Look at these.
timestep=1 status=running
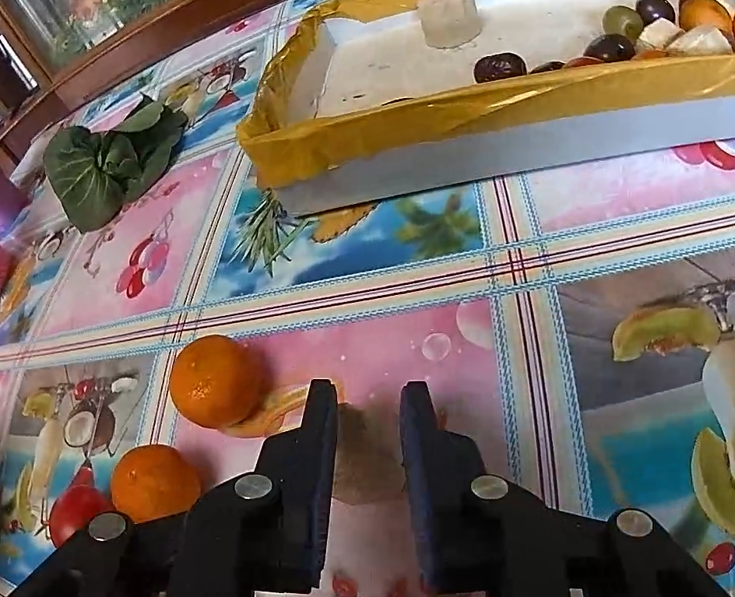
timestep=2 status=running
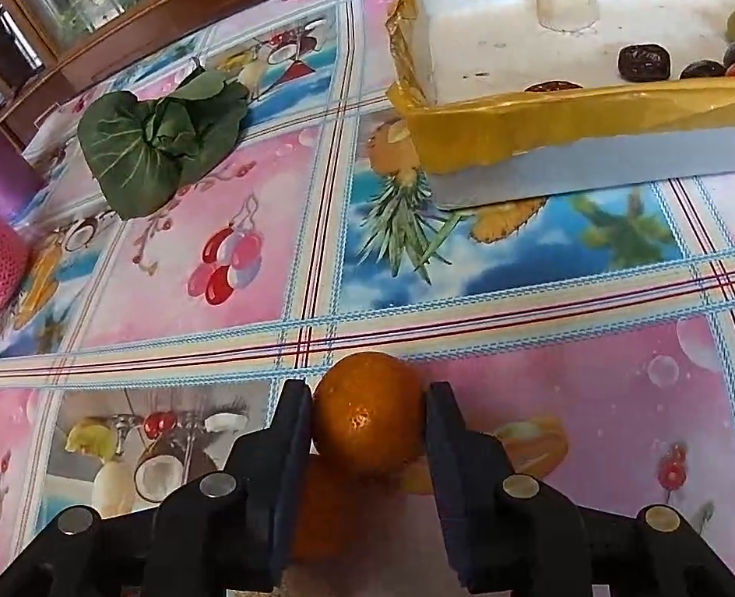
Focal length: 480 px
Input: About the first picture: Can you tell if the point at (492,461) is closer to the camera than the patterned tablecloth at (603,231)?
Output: Yes
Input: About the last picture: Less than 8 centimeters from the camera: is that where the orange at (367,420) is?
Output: No
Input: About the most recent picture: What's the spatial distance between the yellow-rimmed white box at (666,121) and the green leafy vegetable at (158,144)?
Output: 26.4 centimeters
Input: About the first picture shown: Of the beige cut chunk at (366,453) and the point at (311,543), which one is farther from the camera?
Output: The beige cut chunk at (366,453)
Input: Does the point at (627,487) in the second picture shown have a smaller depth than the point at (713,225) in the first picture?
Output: Yes
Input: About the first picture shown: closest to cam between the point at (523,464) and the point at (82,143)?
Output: The point at (523,464)
